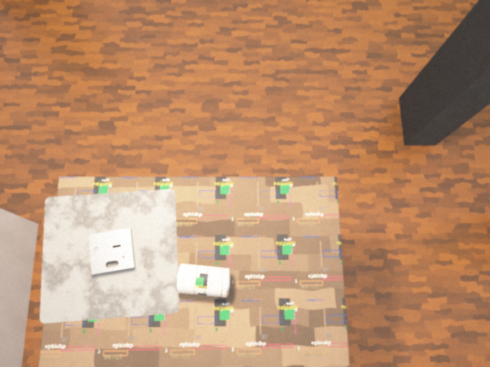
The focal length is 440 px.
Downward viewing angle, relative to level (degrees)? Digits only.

74

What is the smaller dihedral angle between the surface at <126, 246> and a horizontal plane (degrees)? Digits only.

0

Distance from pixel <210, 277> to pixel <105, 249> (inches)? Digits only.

10

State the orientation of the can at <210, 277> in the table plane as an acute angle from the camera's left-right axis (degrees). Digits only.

6

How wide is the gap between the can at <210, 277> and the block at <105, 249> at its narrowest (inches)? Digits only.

4

